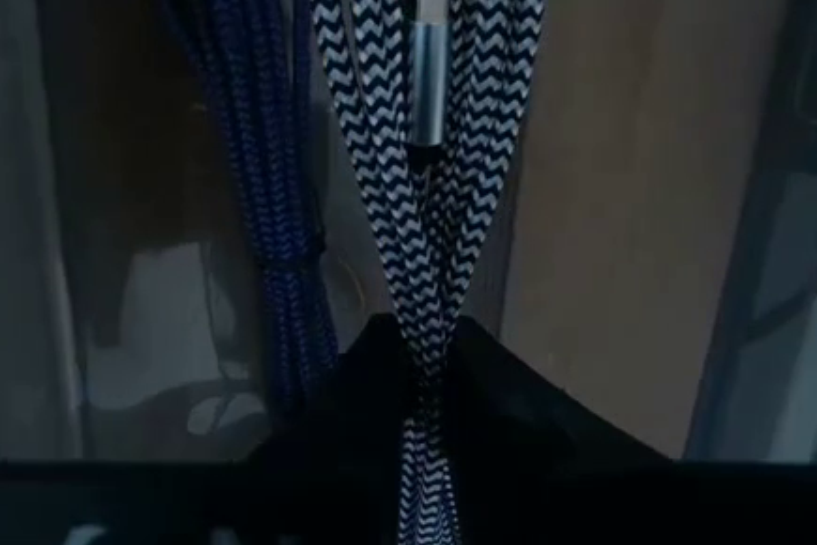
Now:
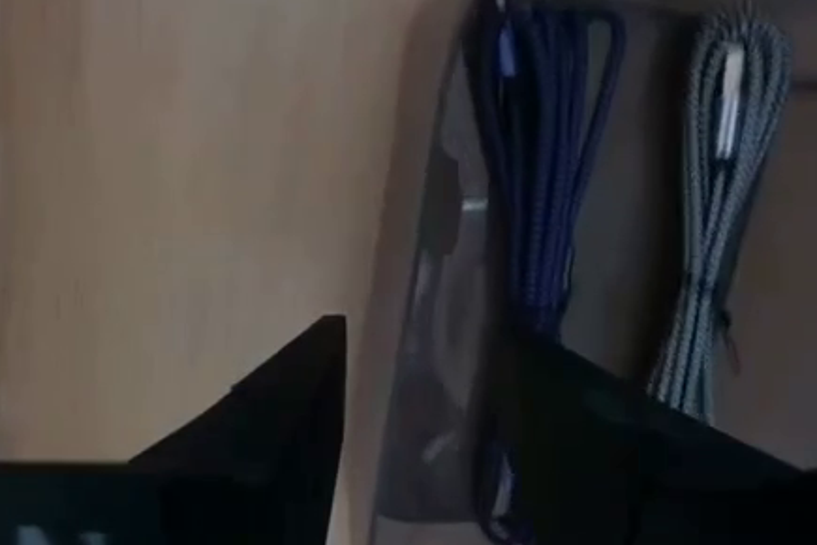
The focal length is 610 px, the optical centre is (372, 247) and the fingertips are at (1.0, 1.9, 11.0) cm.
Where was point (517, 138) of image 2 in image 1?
[201, 28]
